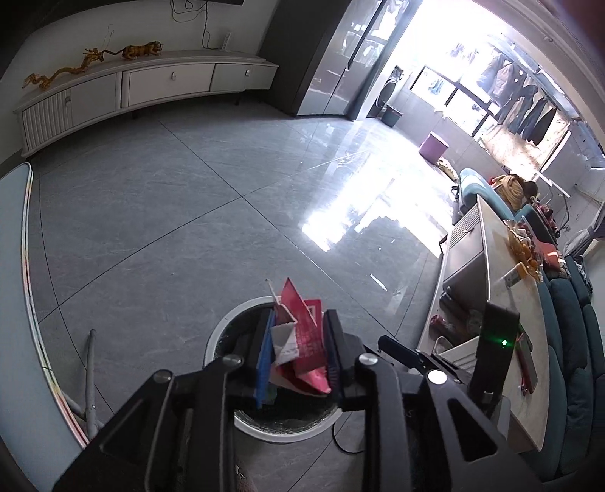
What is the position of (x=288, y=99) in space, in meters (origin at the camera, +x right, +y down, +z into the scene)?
(-0.085, -1.241, 1.556)

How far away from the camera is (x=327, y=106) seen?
5.970ft

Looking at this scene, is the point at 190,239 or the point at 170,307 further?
the point at 190,239

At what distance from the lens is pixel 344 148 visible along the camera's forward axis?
161.3 cm

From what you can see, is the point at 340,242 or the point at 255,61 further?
the point at 255,61

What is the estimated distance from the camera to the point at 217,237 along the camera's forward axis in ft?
2.470

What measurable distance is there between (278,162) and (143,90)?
3.049 feet

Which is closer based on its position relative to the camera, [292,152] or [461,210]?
[292,152]

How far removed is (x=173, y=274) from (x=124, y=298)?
172mm

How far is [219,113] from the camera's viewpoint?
4.282 ft

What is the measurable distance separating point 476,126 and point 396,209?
2.977 metres

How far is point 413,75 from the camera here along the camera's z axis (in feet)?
8.402

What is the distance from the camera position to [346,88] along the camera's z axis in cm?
177.2

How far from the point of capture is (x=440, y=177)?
240.3cm

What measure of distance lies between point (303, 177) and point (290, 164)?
118 millimetres

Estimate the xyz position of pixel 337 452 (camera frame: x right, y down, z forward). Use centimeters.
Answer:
(10.9, 55.8, 47.4)

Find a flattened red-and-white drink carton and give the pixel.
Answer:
(303,341)

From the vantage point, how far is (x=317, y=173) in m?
1.232
